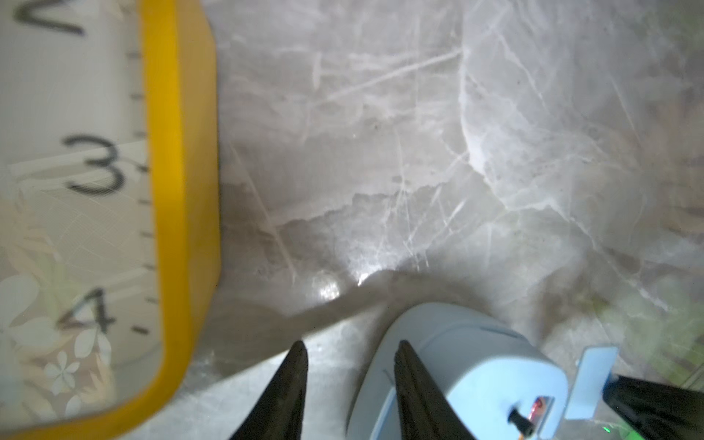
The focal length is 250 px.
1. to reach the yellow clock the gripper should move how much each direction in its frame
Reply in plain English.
That's 1.9 inches left, 2.5 inches up and 0.7 inches back.
